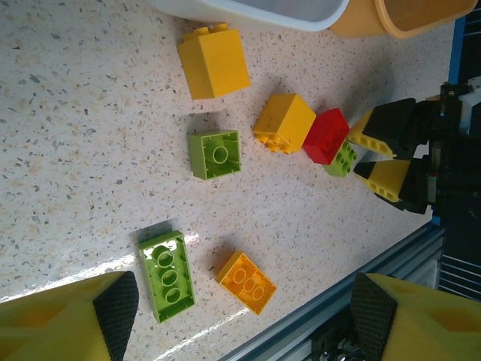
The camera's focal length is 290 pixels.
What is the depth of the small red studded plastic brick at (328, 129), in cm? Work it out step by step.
Physical size ≈ 5.5 cm
Endpoints: (313, 161), (339, 110)
Size in the image = √((339 − 313)² + (161 − 110)²) = 57 px
Distance = focal length × physical size ÷ size in the image = 290 × 5.5 ÷ 57 = 28.0 cm
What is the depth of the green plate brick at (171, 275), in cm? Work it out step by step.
Physical size ≈ 3.1 cm
Endpoints: (148, 281), (188, 271)
Size in the image = √((188 − 148)² + (281 − 271)²) = 41 px
Distance = focal length × physical size ÷ size in the image = 290 × 3.1 ÷ 41 = 21.9 cm
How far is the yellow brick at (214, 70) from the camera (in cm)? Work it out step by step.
Physical size ≈ 4.2 cm
Endpoints: (205, 27), (220, 95)
Size in the image = √((220 − 205)² + (95 − 27)²) = 70 px
Distance = focal length × physical size ÷ size in the image = 290 × 4.2 ÷ 70 = 17.4 cm
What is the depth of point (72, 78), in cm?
16.8
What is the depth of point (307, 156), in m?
0.303
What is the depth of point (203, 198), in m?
0.236
